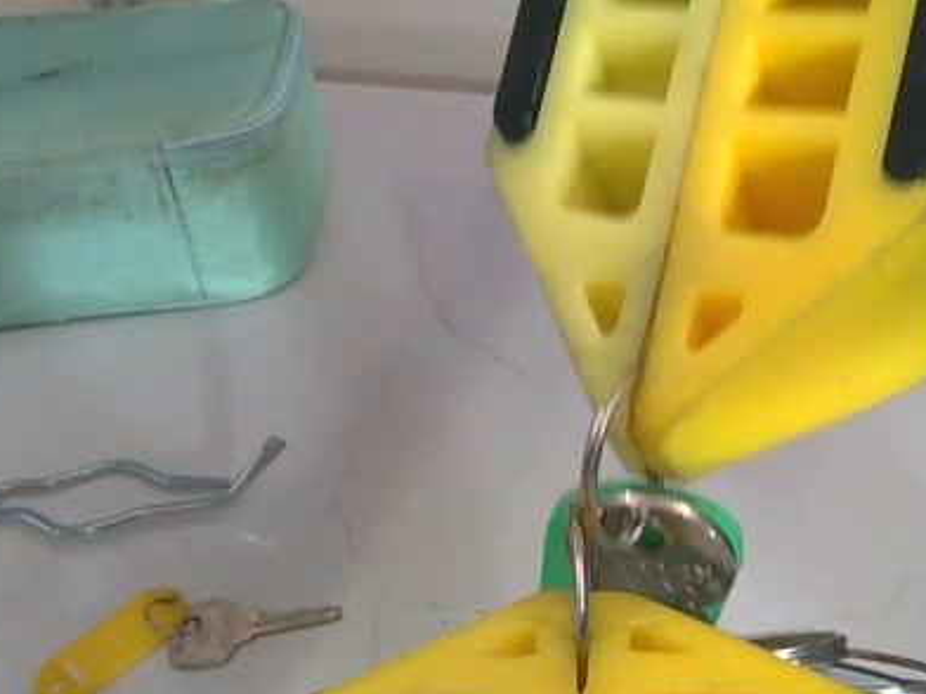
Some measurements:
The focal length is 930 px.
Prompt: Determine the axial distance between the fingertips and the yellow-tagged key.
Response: ~15.4 cm

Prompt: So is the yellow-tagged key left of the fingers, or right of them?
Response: Left

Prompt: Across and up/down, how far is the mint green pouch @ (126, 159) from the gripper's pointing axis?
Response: Left: 20.5 cm and down: 5.2 cm

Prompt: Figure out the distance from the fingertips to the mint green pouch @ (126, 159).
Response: ~39.4 cm

